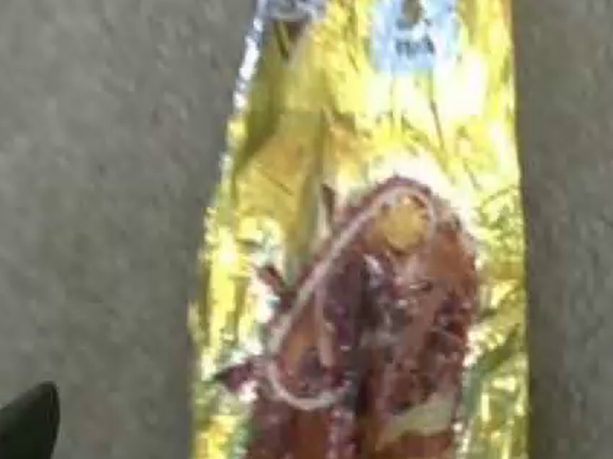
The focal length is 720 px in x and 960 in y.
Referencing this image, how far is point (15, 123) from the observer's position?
174 mm

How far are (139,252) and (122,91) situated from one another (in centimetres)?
3.1

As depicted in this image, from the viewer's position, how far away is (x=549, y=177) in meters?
0.173

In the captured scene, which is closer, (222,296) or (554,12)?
(222,296)

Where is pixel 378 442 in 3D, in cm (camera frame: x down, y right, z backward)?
(3.2, 1.5, -14.2)

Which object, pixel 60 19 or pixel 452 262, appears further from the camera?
pixel 60 19

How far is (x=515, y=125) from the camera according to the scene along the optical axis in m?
0.160

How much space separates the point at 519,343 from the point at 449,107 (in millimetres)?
41

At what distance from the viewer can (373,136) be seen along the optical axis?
15.4cm

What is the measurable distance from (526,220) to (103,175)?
0.101 m

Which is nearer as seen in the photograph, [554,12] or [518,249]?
[518,249]

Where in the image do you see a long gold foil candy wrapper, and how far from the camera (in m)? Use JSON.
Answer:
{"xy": [374, 368], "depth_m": 0.145}

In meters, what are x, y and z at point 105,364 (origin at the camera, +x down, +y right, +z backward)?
(0.023, -0.047, -0.162)

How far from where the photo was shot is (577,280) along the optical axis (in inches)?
6.61

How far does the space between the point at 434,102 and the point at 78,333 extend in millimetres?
89

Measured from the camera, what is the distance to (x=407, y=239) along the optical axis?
0.150m

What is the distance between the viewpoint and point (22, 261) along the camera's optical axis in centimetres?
16.7

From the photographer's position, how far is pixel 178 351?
0.163m
